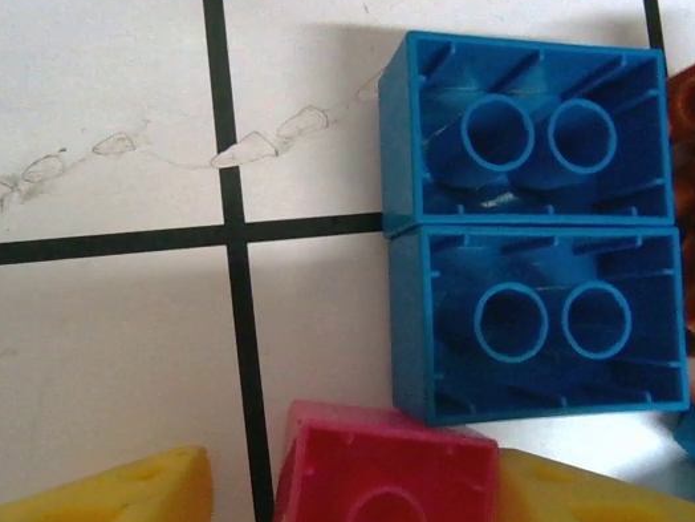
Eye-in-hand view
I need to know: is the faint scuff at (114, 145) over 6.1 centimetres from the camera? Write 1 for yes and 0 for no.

1

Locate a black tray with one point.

No black tray visible

